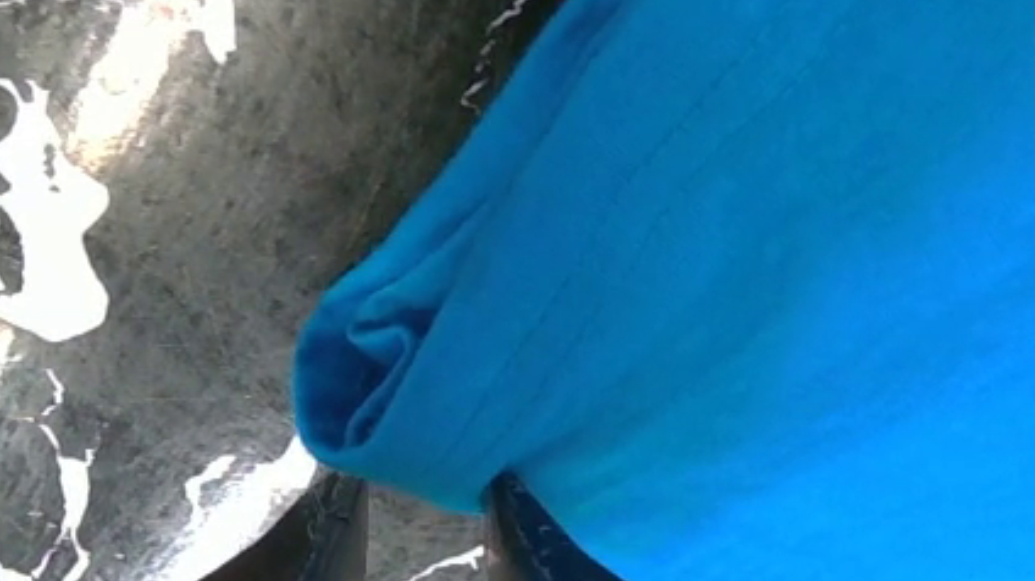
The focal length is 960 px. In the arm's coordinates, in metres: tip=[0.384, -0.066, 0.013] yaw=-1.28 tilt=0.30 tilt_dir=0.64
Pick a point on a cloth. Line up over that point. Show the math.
Cloth: at (809, 269)
Going straight down, the gripper lands at: (423, 501)
Error right in the picture ≈ 0.050 m
Error up in the picture ≈ 0.044 m
Picture right, in the arm's axes = (cos(yaw), sin(yaw)) = (cos(-1.28), sin(-1.28)) = (0.287, -0.958)
Picture up, in the arm's axes = (-sin(yaw), cos(yaw)) = (0.958, 0.287)
Move = error right × picture right + error up × picture up = 0.050 × (0.287, -0.958) + 0.044 × (0.958, 0.287) = (0.057, -0.035) m
Target = tip + move = (0.384, -0.066) + (0.057, -0.035) = (0.441, -0.101) m
Length of the move = √(0.057² + (-0.035)²) = 0.067 m
Lined up already (within 0.02 m)? 0.067 ≥ 0.02, so no
